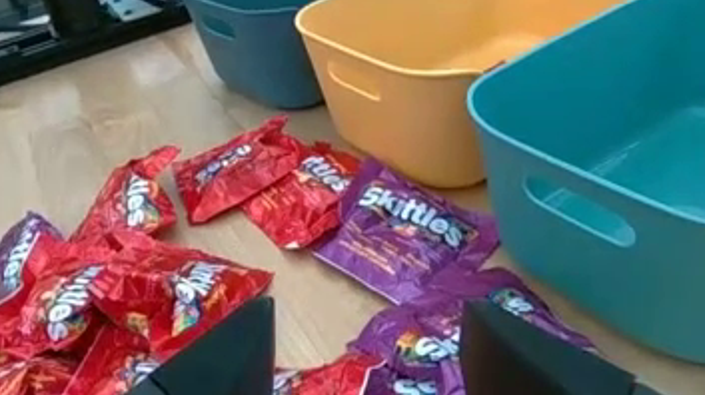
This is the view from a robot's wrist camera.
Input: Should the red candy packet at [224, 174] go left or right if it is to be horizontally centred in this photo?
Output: Right
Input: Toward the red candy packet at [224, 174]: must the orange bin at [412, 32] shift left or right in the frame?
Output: Left
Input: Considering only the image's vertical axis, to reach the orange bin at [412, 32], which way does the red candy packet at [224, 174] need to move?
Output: Up
